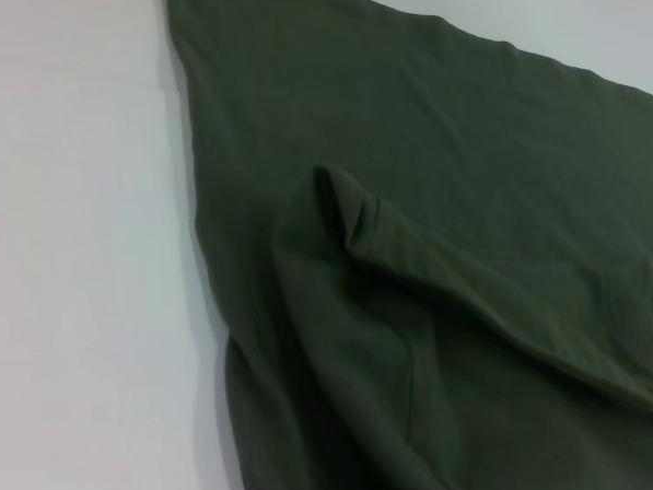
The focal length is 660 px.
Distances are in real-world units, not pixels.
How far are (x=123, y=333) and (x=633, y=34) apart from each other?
0.623 m

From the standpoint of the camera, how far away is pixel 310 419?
0.227m

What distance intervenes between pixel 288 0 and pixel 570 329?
0.248 m

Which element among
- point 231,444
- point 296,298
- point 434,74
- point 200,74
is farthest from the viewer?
point 434,74

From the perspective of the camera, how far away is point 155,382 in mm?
210

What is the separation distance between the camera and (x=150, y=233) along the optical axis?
24.8 cm

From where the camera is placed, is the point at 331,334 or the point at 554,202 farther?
the point at 554,202

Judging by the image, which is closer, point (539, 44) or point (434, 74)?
point (434, 74)

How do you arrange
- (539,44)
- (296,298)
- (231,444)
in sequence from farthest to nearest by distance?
(539,44)
(296,298)
(231,444)

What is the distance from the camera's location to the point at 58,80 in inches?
11.03

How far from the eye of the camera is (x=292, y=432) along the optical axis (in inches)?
8.52

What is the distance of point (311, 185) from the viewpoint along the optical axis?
291 mm

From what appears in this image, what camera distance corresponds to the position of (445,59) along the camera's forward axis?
1.458ft

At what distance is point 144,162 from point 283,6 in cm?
17.4

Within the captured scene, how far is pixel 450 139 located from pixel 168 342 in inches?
8.82

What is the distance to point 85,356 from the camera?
8.10 inches

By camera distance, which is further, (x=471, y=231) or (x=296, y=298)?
(x=471, y=231)

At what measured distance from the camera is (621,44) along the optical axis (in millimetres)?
628

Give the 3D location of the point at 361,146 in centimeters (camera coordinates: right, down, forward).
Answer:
(1.8, -5.1, 34.3)

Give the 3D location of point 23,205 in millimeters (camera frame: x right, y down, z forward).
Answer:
(-105, -14, 232)

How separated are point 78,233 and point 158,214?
3.2 cm

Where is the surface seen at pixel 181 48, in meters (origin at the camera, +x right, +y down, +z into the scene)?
(-0.072, -0.097, 0.329)

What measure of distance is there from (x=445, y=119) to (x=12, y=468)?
11.75 inches
